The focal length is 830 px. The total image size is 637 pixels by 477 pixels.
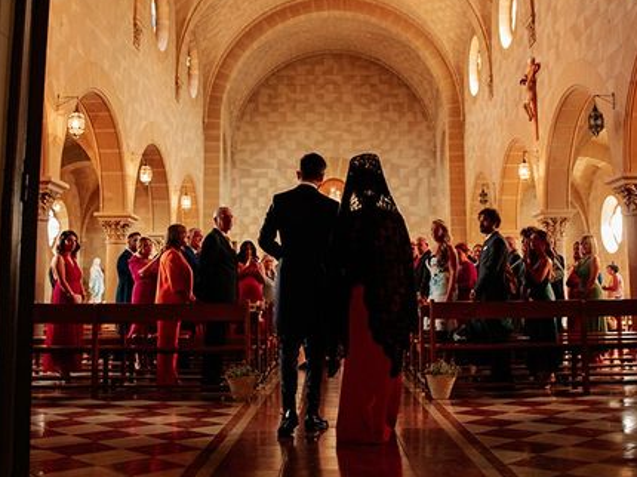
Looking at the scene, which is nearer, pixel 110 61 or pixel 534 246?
pixel 534 246

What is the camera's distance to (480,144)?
19.7 meters

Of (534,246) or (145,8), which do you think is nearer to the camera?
(534,246)

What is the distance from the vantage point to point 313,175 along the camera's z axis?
524cm

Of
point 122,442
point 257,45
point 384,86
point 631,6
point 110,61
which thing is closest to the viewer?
point 122,442

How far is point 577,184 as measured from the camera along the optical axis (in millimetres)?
23026

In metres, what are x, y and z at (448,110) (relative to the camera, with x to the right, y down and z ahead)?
(3.43, -3.39, 21.88)

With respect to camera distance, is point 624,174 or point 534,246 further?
point 624,174

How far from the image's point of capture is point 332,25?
23835 millimetres

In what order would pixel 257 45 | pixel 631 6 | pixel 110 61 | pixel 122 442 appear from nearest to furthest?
pixel 122 442 → pixel 631 6 → pixel 110 61 → pixel 257 45

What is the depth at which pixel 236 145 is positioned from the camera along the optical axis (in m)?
25.9

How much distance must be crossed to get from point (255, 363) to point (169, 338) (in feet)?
4.32

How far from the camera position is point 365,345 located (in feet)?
16.6

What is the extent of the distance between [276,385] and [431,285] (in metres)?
2.23

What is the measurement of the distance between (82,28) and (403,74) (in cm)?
1541

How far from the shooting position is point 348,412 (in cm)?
498

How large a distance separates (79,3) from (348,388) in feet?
27.5

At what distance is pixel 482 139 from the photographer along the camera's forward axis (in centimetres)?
1944

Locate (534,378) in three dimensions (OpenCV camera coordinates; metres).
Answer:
(2.28, 1.48, 8.87)

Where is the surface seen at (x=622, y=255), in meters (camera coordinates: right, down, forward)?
(7.72, 0.43, 21.04)

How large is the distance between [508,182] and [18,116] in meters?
15.5

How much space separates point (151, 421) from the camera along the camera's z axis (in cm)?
597

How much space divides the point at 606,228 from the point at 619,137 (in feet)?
39.8
